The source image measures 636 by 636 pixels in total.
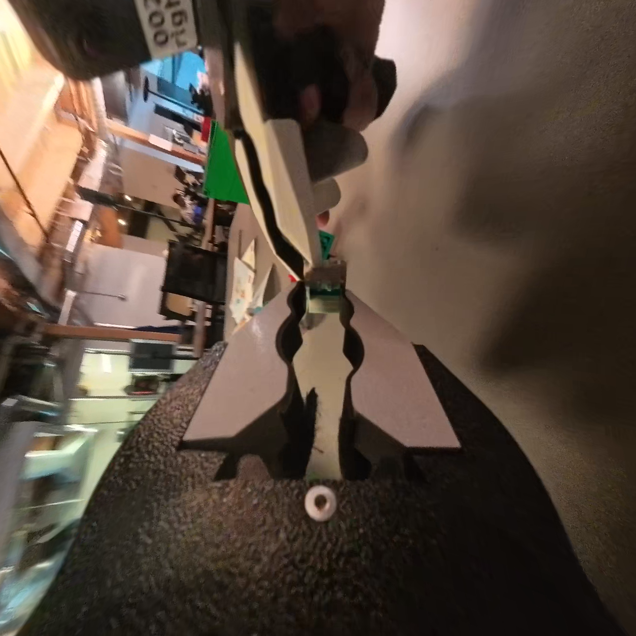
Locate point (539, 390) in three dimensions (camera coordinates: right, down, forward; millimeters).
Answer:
(82, 27, 99)

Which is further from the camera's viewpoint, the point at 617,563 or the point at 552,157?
the point at 552,157

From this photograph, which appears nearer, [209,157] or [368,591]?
[368,591]

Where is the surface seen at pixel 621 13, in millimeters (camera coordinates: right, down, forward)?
(105, -105, 92)

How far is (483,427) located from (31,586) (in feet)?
24.40

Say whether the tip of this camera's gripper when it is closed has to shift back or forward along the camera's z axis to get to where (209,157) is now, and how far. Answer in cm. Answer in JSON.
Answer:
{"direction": "forward", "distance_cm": 32.6}

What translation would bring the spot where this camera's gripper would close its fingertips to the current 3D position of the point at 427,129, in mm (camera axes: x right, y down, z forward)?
(67, -101, 12)

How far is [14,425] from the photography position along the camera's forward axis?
3.53 m

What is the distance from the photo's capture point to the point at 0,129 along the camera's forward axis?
3.67 meters

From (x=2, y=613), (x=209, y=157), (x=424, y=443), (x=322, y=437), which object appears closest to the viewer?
(x=424, y=443)

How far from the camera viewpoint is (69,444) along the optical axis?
4851mm

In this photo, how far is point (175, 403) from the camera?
73 mm

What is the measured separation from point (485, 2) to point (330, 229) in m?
0.16

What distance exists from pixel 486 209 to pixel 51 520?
23.357ft

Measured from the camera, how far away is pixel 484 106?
0.13 metres

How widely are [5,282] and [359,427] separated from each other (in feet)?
18.37

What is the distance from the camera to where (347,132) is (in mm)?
140

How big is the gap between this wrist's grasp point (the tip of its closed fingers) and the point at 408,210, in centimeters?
8.0

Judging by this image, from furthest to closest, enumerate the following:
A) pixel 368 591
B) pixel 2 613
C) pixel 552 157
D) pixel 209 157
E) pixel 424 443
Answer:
pixel 2 613 > pixel 209 157 > pixel 552 157 > pixel 424 443 > pixel 368 591

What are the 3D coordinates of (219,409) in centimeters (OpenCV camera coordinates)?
(-2.6, 2.5, 7.1)

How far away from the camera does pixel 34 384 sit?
4.15 m

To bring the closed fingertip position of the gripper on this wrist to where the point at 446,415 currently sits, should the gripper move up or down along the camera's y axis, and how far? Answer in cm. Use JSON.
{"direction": "down", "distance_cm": 4.1}

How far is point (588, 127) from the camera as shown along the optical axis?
9.6 cm

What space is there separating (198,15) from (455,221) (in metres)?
0.18

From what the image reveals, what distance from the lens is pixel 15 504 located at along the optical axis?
3293 millimetres

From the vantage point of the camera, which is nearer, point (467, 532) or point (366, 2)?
point (467, 532)

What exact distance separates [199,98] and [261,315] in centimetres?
488.2
